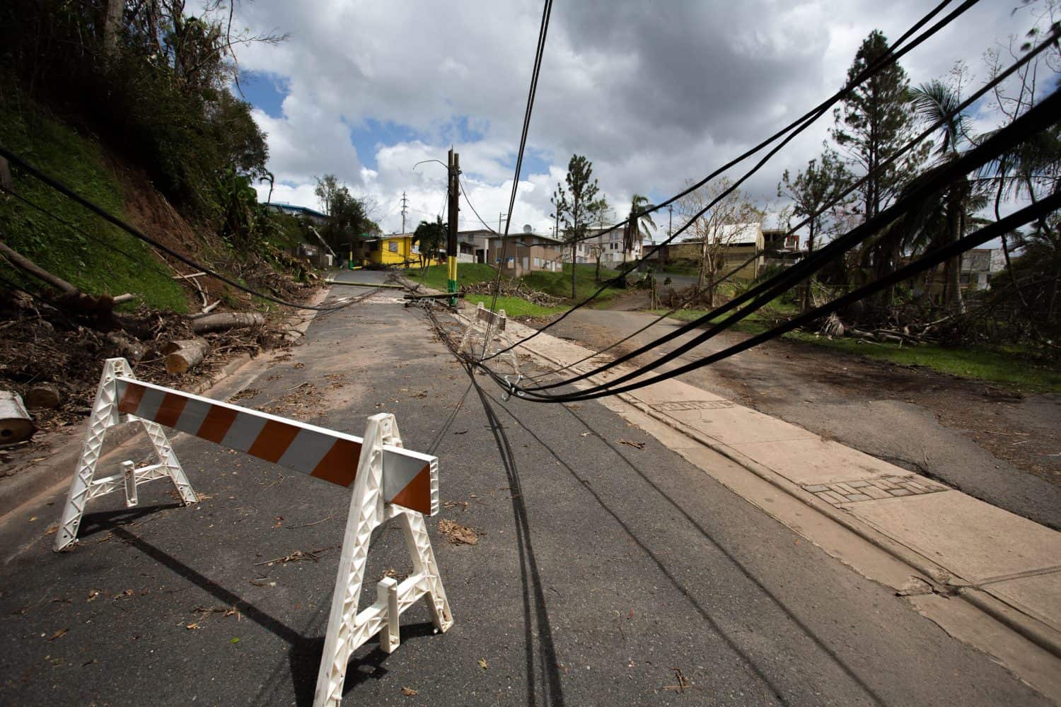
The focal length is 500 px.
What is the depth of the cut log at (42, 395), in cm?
498.8
